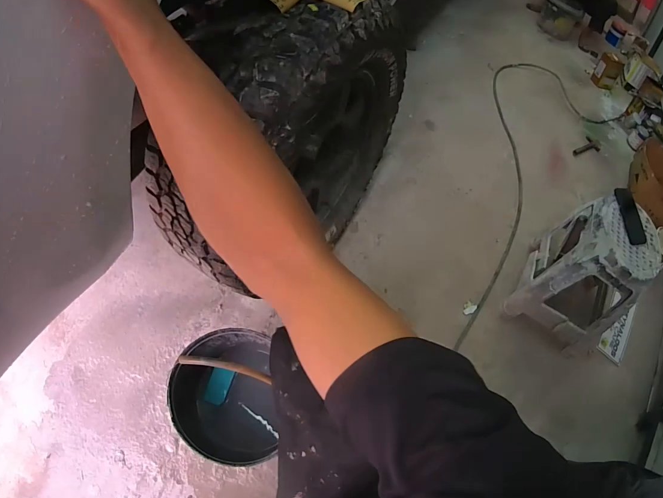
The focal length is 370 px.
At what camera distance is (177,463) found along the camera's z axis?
0.948 m

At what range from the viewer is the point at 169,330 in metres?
1.135

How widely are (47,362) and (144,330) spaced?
0.462 m

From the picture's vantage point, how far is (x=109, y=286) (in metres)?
1.196

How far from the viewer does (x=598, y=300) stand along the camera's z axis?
1.182 meters

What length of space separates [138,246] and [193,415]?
0.698m

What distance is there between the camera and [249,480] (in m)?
0.946

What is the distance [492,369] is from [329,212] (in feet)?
2.247

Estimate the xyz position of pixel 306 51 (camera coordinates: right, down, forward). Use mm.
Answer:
(-34, -309, 523)

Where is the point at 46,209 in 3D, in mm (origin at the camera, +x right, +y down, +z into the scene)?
(-288, -41, 294)

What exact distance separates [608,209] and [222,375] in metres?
1.140

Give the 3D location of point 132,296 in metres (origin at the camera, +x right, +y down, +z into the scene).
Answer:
(-0.711, 0.171, 1.183)

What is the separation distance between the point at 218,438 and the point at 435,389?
0.896 metres

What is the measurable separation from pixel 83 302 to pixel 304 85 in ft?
3.828

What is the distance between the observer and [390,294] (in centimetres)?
124.2

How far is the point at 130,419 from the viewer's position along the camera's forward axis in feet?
3.239

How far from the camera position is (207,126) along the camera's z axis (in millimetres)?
225

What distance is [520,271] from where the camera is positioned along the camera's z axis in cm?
127.5
